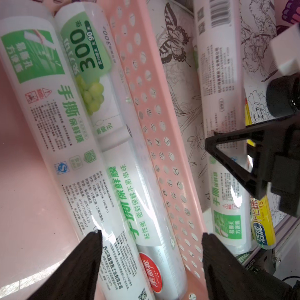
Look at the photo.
Q1. As seen by the hand camera, should the hand move up or down to line up on the white roll located at (x=219, y=103)? Tell me briefly.
A1. That's a move up.

Q2. Horizontal alignment with the white roll located at (x=219, y=103) requires moving which way, left or right? Tell me briefly.
A2. I'd say right.

Q3. What is the projected distance from the fingertips to the white roll located at (x=219, y=103) along the approach direction in meters? Tell me briefly.
A3. Close to 0.139m.

